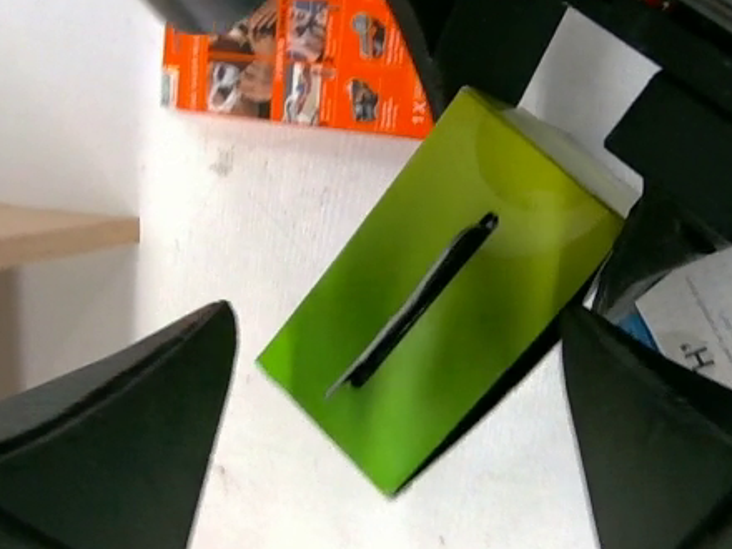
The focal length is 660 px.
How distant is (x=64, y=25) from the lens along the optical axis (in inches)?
16.50

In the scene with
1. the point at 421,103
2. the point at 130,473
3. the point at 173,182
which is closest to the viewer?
the point at 130,473

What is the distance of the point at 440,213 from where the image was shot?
0.556 feet

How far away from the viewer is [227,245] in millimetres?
402

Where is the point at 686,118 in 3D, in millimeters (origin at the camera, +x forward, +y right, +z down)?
(85, 44, -21)

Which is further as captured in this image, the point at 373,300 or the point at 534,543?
the point at 534,543

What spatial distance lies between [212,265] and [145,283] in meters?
0.052

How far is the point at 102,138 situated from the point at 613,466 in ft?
1.297

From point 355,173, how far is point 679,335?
0.186 meters

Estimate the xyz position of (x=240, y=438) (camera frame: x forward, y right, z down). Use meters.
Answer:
(0.422, -0.078, 0.102)

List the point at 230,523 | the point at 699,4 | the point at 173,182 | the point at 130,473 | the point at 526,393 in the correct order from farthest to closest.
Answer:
the point at 230,523, the point at 173,182, the point at 526,393, the point at 130,473, the point at 699,4

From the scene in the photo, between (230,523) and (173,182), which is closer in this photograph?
(173,182)

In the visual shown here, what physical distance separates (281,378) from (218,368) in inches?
2.26

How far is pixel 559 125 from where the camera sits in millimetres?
318

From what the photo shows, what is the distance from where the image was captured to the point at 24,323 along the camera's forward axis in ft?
1.552

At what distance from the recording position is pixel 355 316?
18.3 centimetres

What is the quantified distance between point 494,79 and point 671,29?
0.335ft

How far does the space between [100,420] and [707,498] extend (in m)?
0.076

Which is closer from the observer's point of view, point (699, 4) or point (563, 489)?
point (699, 4)

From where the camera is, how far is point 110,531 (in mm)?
94

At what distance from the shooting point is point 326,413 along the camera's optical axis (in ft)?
0.628

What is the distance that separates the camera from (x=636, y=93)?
0.993ft

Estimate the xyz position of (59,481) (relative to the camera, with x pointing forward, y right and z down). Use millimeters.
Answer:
(81, -36, 24)
